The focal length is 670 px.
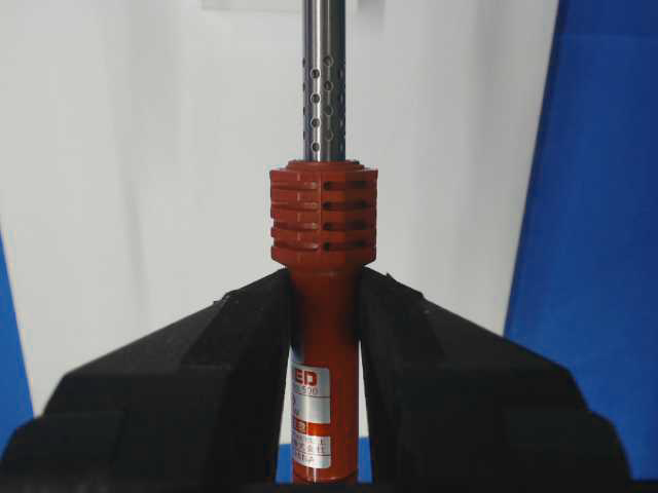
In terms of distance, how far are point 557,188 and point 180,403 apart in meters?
0.261

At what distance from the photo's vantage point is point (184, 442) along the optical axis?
2.79 inches

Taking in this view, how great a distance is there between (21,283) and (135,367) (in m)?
0.220

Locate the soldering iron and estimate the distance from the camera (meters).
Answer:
[324,340], 0.152 meters

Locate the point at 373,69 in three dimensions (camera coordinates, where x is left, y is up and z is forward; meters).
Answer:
(-0.019, 0.074, 0.264)

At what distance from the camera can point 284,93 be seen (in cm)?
26.2

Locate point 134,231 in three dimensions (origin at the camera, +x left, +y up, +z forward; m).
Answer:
(0.079, 0.010, 0.276)

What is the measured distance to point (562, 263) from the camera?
1.047 ft

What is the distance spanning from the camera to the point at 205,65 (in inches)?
9.98

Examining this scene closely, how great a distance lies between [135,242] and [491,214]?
6.13 inches

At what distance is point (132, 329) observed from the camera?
29.4cm

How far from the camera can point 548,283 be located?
1.060 ft

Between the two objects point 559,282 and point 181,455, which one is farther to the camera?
point 559,282

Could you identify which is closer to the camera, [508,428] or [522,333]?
[508,428]

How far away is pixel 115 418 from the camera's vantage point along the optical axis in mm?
73

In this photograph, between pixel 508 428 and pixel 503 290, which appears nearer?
pixel 508 428

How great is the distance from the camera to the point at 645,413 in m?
0.373
